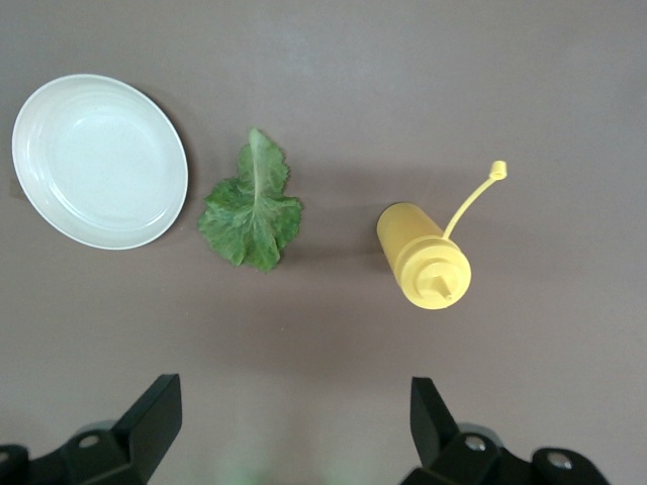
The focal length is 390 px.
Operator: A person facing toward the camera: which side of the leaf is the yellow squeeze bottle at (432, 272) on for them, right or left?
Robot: left
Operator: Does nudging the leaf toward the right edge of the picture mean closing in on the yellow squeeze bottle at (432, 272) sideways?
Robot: yes
